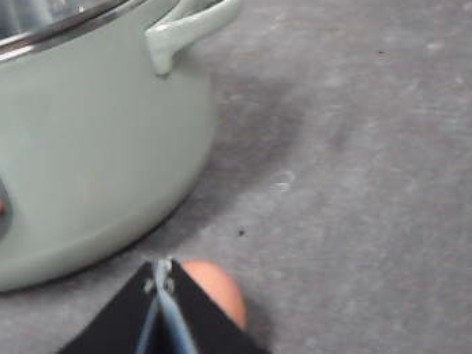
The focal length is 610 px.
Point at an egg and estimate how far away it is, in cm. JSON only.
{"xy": [209, 275], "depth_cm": 26.7}
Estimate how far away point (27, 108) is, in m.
0.271
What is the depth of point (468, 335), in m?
0.258
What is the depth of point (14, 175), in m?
0.280
